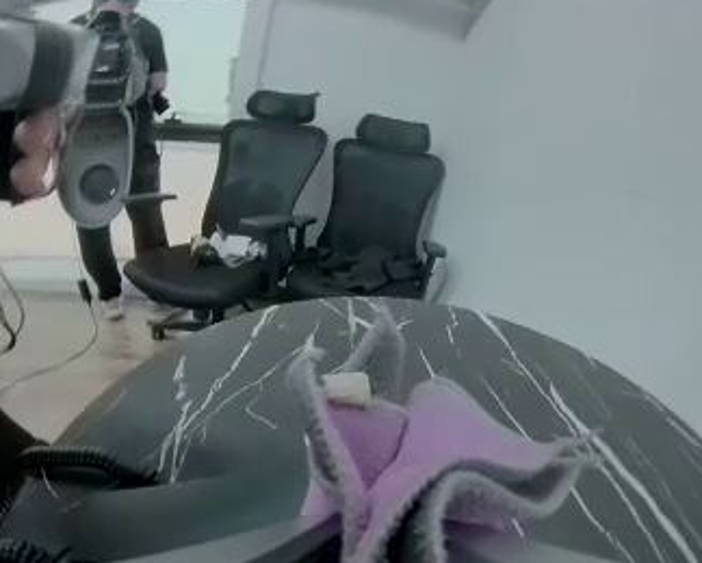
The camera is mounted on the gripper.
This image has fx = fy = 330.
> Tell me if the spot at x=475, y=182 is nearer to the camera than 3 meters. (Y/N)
Y.
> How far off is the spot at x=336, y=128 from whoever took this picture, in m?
1.584 meters.
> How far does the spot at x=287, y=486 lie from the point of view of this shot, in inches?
7.9 inches.
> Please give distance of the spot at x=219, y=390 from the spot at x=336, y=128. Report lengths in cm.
154.7 centimeters.
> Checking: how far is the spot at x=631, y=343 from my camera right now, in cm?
50.1 centimeters.
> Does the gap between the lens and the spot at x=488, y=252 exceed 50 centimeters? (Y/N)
Y.
